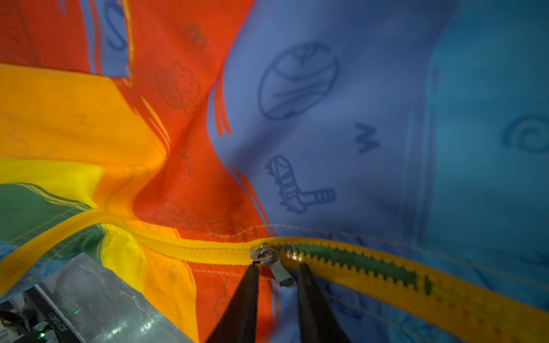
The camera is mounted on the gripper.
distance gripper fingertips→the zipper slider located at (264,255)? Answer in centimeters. The zipper slider located at (264,255) is 1.0 cm away.
